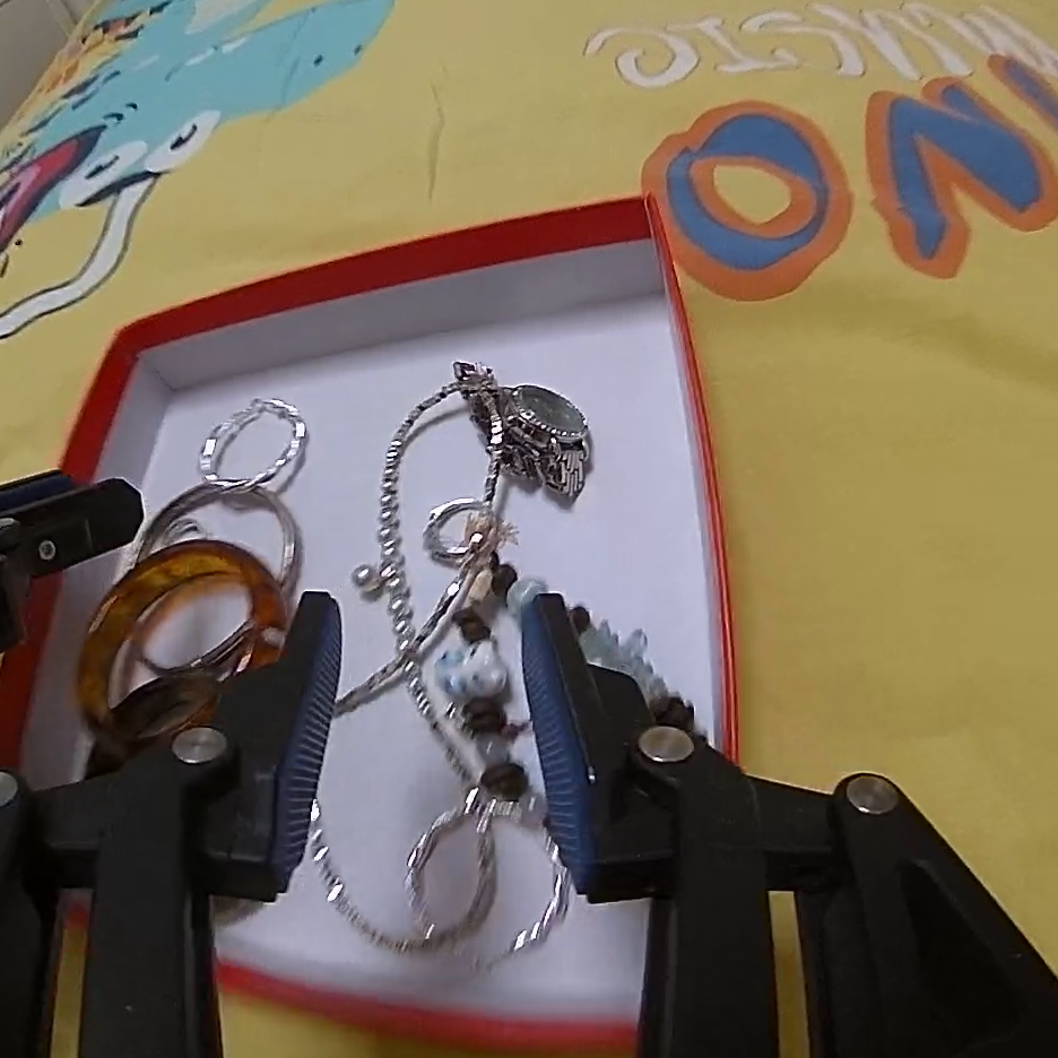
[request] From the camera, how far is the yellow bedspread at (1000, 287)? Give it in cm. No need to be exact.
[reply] 17 cm
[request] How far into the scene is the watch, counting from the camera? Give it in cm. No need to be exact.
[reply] 20 cm
